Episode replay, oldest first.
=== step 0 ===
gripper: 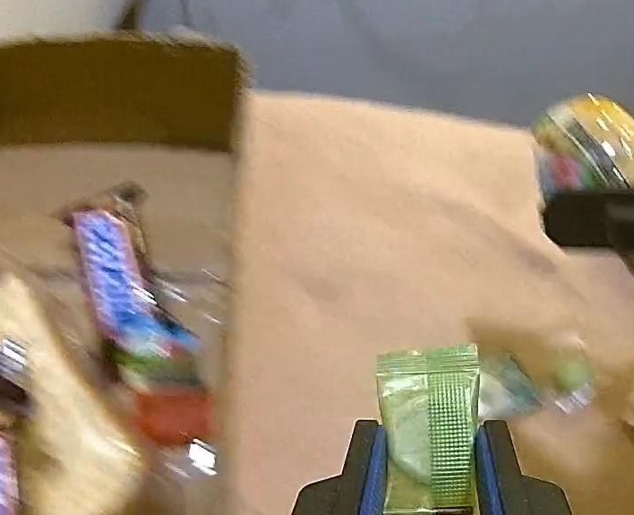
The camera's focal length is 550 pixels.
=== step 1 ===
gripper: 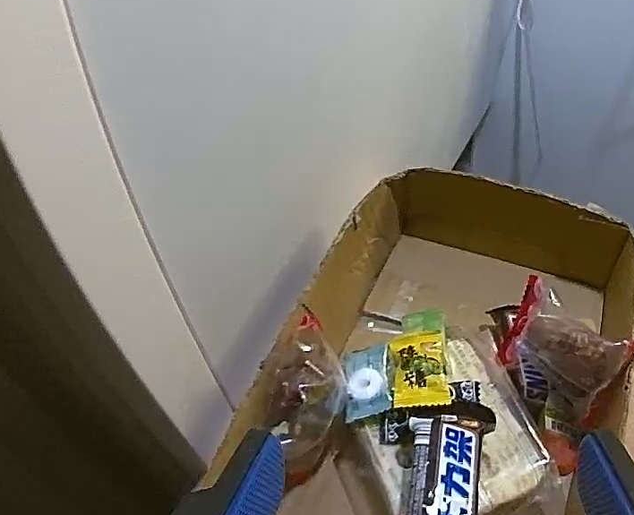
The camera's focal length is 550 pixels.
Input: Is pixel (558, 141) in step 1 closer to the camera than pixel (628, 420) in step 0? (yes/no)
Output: No.
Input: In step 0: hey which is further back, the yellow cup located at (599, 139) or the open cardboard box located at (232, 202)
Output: open cardboard box
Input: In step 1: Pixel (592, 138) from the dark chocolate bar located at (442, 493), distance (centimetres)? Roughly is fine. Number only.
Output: 67
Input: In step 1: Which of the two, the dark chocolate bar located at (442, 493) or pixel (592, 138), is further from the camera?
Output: pixel (592, 138)
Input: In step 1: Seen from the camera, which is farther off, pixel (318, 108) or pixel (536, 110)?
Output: pixel (536, 110)
